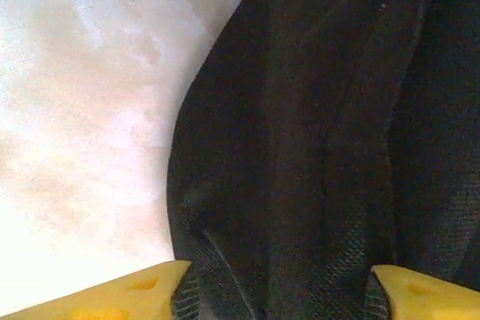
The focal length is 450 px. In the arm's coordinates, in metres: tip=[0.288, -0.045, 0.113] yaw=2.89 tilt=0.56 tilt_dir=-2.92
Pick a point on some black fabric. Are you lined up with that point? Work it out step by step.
Black fabric: pixel (469, 96)
Where the gripper would land: (176, 177)
Error right in the picture ≈ 0.091 m
Error up in the picture ≈ 0.030 m
Picture right, in the arm's axes = (cos(yaw), sin(yaw)) = (cos(2.89), sin(2.89)) = (-0.969, 0.249)
Picture up, in the arm's axes = (-sin(yaw), cos(yaw)) = (-0.249, -0.969)
Move = error right × picture right + error up × picture up = 0.091 × (-0.969, 0.249) + 0.030 × (-0.249, -0.969) = (-0.096, -0.006) m
Target = tip + move = (0.288, -0.045) + (-0.096, -0.006) = (0.192, -0.051) m
Length of the move = √((-0.096)² + (-0.006)²) = 0.096 m
Lined up (within 0.02 m)? 0.096 ≥ 0.02, so no
